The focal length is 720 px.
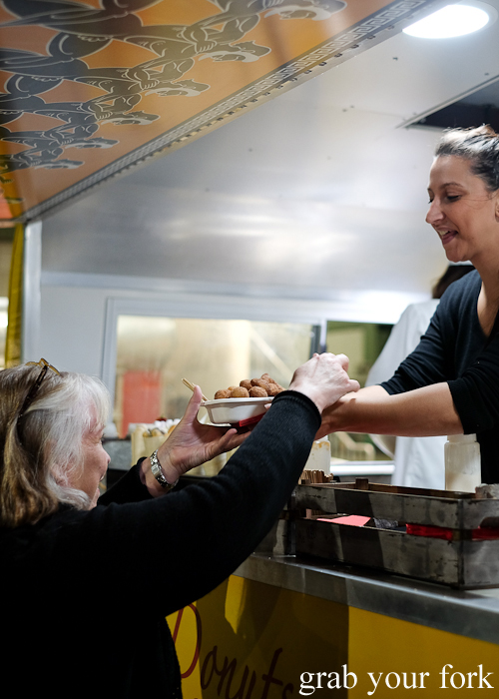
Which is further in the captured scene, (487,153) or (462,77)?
(462,77)

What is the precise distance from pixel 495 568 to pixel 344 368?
0.46 meters

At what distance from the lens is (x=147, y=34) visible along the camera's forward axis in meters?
1.70

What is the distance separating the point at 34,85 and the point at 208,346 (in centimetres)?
321

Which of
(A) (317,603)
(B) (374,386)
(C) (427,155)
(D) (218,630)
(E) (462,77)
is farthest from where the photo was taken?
(C) (427,155)

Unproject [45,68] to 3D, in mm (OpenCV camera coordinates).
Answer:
(-540, -744, 1905)

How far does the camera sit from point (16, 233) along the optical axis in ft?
13.1

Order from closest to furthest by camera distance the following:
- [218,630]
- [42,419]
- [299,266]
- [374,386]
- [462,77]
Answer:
[42,419] < [218,630] < [374,386] < [462,77] < [299,266]

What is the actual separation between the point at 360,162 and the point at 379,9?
267cm

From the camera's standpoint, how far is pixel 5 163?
278 cm

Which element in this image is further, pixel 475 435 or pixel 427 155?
pixel 427 155

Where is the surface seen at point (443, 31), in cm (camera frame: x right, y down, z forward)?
(72, -118, 268)

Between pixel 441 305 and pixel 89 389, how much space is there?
1139mm

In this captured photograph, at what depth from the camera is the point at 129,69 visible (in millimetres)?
1911

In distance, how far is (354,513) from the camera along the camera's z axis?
4.50 feet

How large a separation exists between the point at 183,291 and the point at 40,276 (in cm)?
98

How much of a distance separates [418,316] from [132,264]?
189 cm

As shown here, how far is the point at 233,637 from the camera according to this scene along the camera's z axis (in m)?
1.59

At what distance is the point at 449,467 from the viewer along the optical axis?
1604 mm

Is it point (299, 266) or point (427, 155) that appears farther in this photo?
point (299, 266)

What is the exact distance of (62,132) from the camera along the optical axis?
2.44 meters

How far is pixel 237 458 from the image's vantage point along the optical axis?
42.2 inches

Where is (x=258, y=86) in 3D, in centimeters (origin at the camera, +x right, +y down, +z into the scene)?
(3, -74, 202)
